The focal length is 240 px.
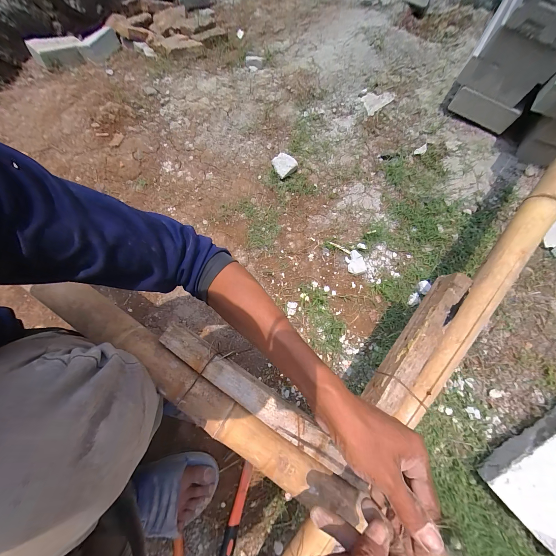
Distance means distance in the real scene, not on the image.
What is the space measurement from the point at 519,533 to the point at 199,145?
128.5 centimetres

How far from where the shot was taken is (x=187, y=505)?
44.8cm

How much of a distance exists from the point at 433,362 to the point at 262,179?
0.69 metres

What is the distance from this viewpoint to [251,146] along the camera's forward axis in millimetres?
821

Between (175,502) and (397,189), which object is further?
(397,189)

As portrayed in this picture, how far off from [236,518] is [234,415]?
315 mm

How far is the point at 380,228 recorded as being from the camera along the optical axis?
747 millimetres

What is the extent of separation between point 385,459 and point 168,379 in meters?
0.29

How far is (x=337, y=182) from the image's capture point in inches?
31.56

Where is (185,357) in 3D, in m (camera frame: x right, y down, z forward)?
(-0.137, 0.117, 0.357)

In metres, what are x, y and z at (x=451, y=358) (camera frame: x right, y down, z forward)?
(0.286, 0.133, 0.399)

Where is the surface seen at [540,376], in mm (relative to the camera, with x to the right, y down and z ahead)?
(617, 232, 568)

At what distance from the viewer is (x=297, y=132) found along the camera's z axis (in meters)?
0.86

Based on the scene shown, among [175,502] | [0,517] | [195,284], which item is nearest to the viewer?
[0,517]

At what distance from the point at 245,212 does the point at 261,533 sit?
2.577 ft

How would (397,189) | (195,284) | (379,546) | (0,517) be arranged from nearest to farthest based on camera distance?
(0,517), (379,546), (195,284), (397,189)

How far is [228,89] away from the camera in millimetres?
882

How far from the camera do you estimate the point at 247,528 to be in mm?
497

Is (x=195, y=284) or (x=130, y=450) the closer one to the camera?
(x=130, y=450)

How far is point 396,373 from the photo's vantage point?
0.40m

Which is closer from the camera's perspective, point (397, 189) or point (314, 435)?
point (314, 435)

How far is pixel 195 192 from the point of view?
76.2cm

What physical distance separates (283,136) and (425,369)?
0.82 metres
